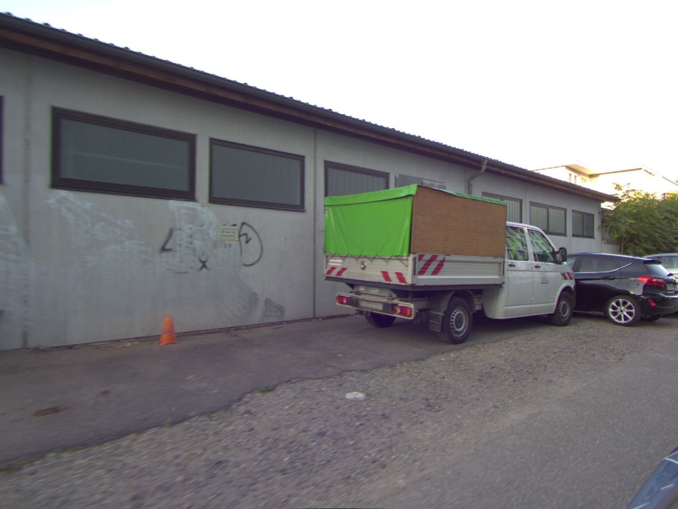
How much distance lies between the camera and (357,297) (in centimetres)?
656

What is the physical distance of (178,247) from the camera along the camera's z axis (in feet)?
21.2

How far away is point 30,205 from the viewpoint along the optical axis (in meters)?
5.27

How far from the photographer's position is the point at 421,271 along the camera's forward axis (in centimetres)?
556

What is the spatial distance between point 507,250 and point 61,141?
674cm

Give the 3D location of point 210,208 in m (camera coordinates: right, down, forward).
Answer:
(-2.07, -0.72, 6.79)

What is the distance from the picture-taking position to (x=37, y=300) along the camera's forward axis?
5.32 metres

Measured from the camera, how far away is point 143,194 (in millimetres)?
6156

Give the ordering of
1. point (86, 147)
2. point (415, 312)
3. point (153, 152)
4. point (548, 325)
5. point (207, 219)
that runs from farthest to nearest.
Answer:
point (548, 325) > point (415, 312) > point (207, 219) > point (153, 152) > point (86, 147)

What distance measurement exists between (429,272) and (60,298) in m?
4.86

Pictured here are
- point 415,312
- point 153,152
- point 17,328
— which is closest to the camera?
point 17,328

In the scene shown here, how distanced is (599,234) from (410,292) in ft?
51.9

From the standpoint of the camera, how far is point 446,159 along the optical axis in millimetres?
10903

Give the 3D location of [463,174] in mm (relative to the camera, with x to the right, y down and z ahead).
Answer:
(3398, -2111, 11420)

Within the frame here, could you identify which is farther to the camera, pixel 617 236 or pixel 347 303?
pixel 617 236

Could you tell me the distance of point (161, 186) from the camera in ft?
20.8

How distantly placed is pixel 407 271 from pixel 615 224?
17160 mm

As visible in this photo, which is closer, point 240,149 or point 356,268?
point 356,268

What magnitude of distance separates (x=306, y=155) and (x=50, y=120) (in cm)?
408

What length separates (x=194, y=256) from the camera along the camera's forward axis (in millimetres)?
6621

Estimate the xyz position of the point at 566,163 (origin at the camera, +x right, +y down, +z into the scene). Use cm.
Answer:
(2400, -927, 4419)

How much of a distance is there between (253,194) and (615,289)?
7.55 metres

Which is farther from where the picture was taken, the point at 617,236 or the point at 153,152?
the point at 617,236
